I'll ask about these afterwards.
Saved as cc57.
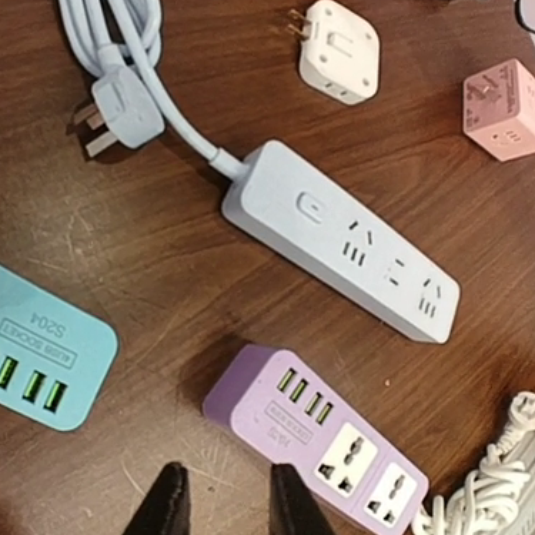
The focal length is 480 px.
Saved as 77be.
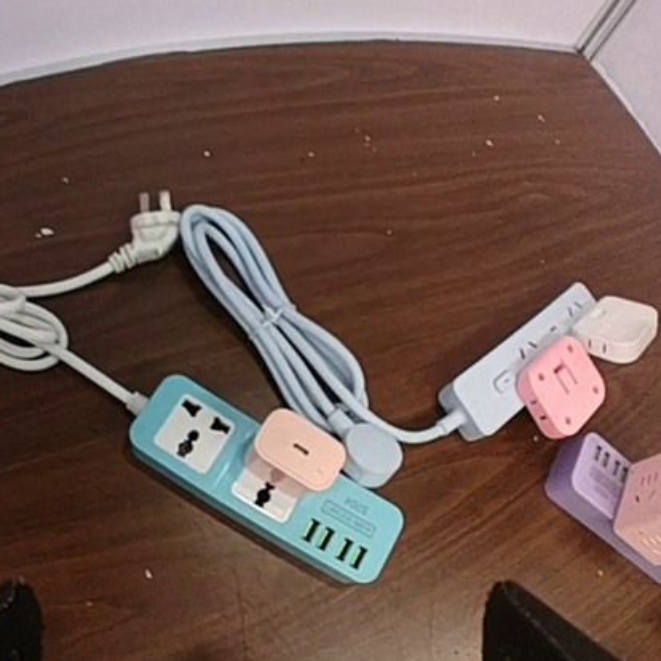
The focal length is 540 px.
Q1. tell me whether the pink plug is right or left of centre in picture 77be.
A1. right

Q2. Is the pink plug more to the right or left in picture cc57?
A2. right

